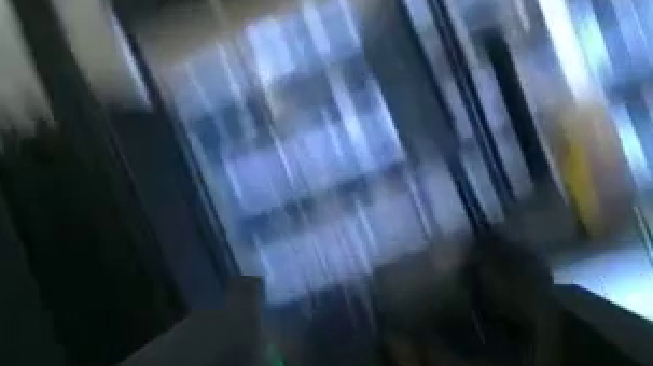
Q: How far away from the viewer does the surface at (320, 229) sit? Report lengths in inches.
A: 120.8 in
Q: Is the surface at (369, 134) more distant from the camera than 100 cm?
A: yes
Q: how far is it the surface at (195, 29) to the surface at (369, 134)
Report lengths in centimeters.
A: 89.0 cm
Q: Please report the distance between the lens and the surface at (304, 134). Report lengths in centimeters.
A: 303.4 cm
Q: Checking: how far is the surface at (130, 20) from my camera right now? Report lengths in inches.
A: 121.5 in
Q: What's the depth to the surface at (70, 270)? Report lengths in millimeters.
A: 2720 mm
